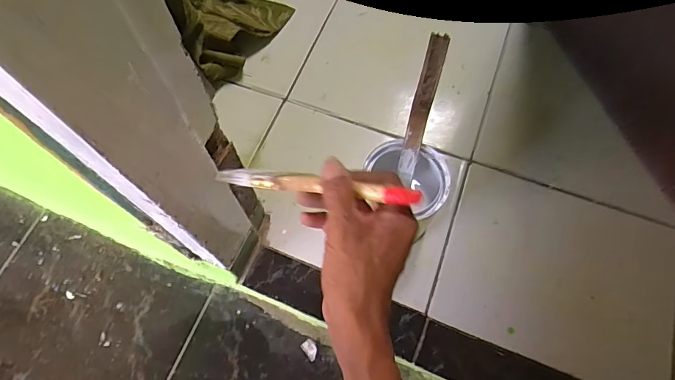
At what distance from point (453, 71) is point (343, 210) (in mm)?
523

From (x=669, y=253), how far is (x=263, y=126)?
61.5cm

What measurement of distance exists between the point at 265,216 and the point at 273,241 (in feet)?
0.130

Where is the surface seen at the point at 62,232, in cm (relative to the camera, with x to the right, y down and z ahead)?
(-41.3, 6.3, 62.6)

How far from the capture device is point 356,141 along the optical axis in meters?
0.644

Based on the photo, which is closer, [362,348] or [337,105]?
[362,348]

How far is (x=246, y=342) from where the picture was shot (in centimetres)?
56.1

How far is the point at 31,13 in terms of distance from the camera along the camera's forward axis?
0.172 metres

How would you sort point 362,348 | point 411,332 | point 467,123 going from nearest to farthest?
point 362,348, point 411,332, point 467,123

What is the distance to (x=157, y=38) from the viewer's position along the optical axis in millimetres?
249

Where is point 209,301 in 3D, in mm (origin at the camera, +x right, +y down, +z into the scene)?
(-179, 156, 582)

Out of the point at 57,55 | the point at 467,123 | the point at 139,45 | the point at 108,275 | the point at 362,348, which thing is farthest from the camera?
the point at 467,123

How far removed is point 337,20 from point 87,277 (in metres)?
0.583

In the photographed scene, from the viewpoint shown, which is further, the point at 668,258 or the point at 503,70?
the point at 503,70

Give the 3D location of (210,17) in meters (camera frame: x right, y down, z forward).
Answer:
(-0.235, -0.317, 0.767)

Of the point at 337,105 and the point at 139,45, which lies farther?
the point at 337,105

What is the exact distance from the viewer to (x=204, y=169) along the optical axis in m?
0.356

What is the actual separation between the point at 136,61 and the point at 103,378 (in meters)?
0.483

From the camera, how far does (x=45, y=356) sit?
55.6 centimetres

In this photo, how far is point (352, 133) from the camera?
0.654 metres

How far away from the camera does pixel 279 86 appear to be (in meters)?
0.696

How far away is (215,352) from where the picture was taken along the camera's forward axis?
557 millimetres

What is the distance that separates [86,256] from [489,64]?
72.0cm
